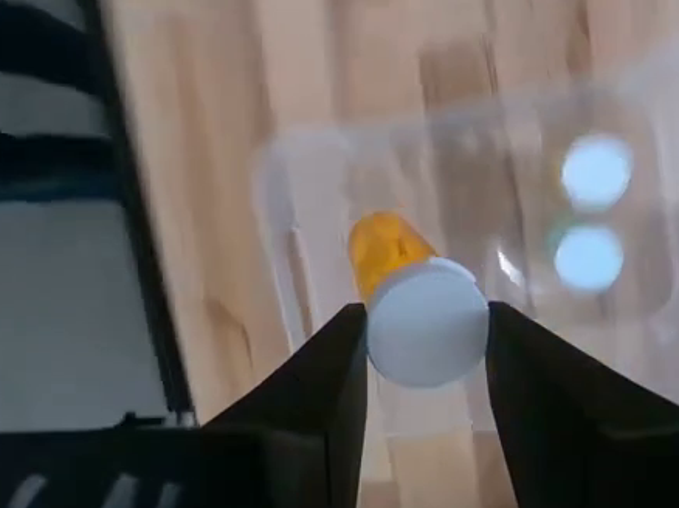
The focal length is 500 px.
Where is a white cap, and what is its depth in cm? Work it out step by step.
Location: (427, 313)
Opposite edges: (427, 262), (427, 386)
Apparent size = 386 - 262 = 124 px
Real size ≈ 2.6 cm
Depth = focal length * real size / apparent size = 500 * 2.6 / 124 = 10.5 cm
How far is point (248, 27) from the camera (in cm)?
28.9
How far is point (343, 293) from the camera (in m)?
0.305
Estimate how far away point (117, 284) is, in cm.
123.5
